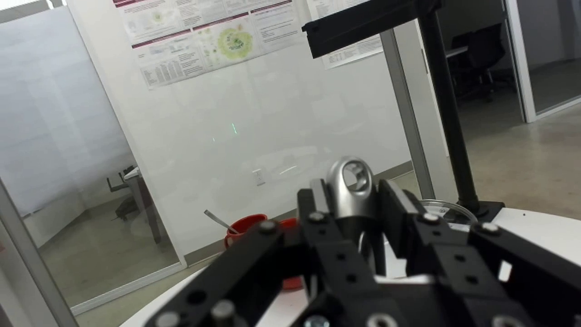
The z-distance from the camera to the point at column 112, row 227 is 256.2 centimetres.
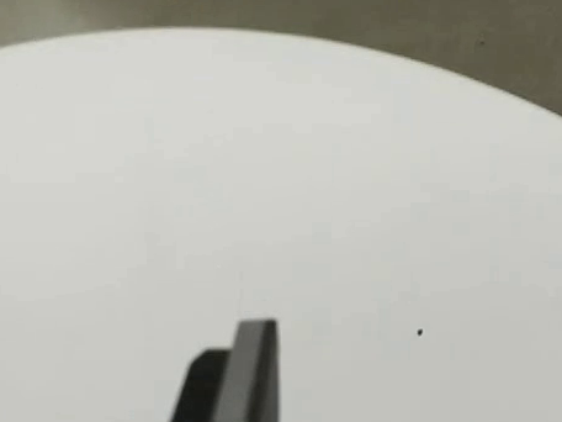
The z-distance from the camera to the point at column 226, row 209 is 51.1 centimetres.
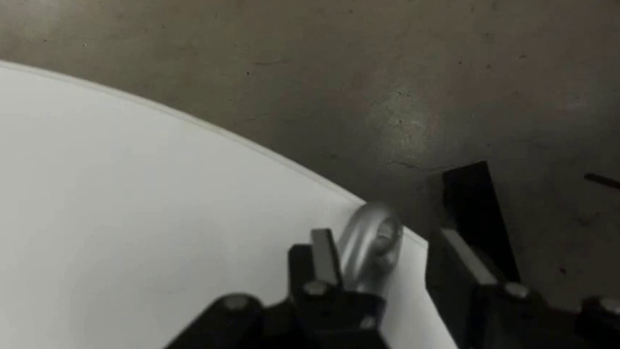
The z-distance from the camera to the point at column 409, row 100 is 97.1 centimetres.
